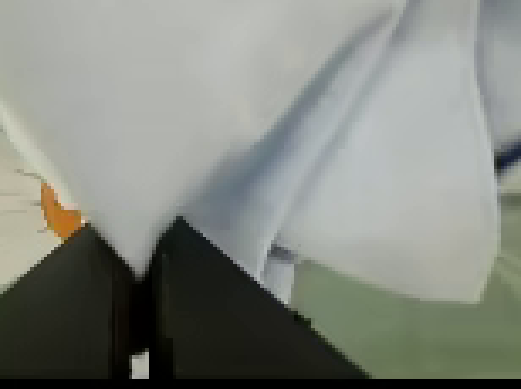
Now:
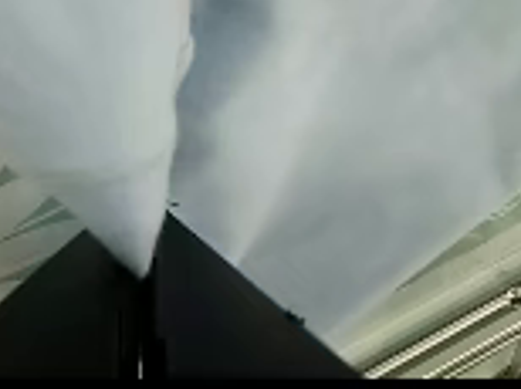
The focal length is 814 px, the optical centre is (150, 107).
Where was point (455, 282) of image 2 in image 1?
out of view
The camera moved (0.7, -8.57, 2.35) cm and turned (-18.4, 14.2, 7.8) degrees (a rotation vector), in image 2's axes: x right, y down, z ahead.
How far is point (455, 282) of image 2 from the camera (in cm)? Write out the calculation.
Same point in image 1: out of view, so can't triangulate
Depth: about 33.0 cm
